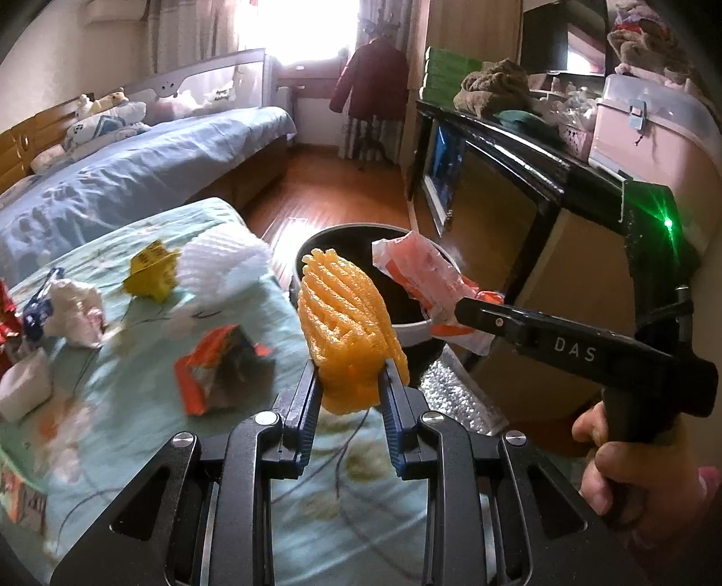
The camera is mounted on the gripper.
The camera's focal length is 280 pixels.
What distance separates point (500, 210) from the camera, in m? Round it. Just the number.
0.39
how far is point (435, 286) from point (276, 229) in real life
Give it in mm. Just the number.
1199
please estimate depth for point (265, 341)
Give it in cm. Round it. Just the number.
21
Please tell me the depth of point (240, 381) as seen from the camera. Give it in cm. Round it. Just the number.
17
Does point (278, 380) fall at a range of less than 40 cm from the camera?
Yes.
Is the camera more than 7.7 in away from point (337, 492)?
No.
